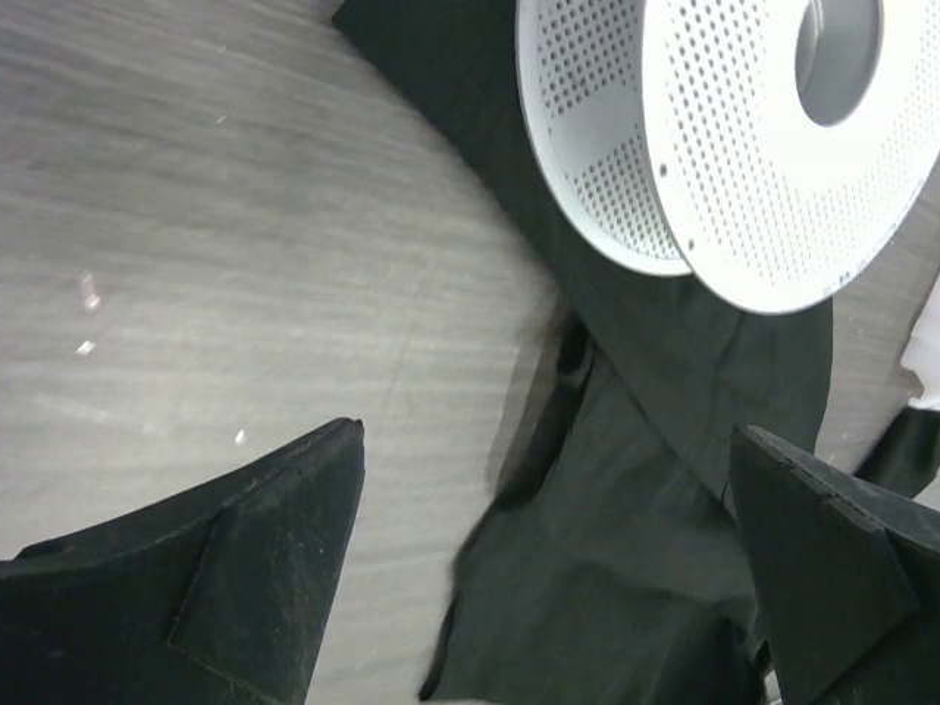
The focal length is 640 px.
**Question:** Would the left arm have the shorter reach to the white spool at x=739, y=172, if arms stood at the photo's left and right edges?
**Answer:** no

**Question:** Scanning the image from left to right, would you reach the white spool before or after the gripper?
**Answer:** after

